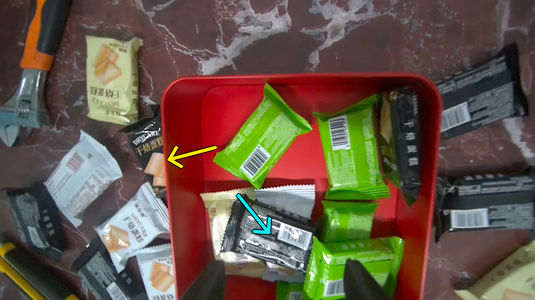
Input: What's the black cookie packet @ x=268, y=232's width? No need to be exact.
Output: roughly 0.04 m
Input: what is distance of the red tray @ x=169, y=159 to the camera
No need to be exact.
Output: 0.16 m from the camera.
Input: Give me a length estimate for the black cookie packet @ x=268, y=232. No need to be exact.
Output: Estimated 0.08 m.
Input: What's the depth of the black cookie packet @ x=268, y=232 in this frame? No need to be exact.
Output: Estimated at 0.18 m.
